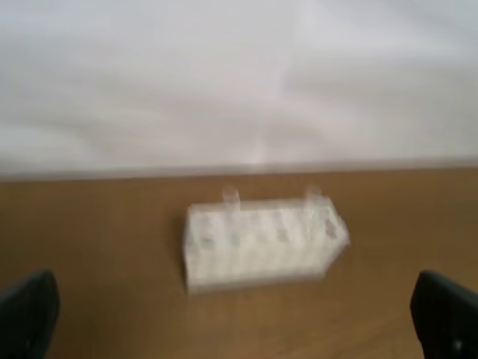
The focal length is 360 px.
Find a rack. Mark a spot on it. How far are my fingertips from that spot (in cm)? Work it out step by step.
Where the fingertips would meet: pixel (233, 292), depth ≈ 9.6 cm
Rack: pixel (260, 244), depth ≈ 38.8 cm
Ahead = object depth - fingertip depth = 38.8 - 9.6 = 29.2 cm
Right of the fingertips ≈ 3.0 cm
Down from the fingertips ≈ 5.6 cm
Distance = √(ahead² + right² + down²) = √(29.2² + 3.0² + 5.6²) = 29.9 cm
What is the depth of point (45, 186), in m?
0.491
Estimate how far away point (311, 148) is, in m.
0.588
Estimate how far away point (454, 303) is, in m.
0.077
